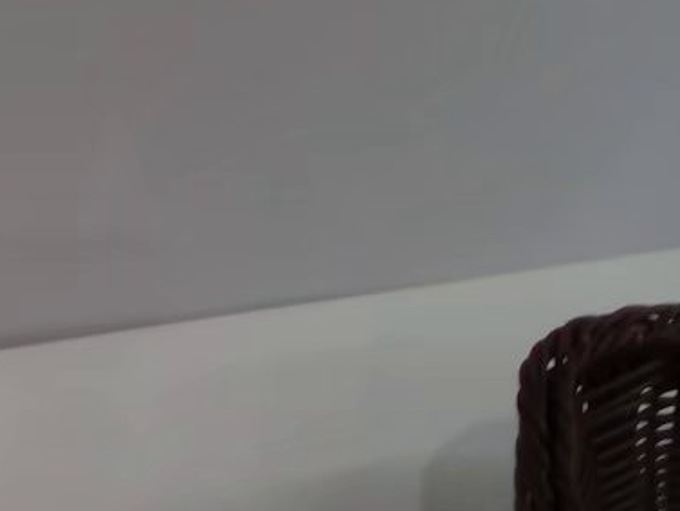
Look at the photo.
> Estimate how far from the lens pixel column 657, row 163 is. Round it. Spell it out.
nineteen inches
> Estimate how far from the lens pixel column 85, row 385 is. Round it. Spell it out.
seventeen inches
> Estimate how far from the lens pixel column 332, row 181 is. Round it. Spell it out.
seventeen inches
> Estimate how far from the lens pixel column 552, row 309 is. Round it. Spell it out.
nineteen inches
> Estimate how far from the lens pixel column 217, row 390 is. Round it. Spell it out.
seventeen inches
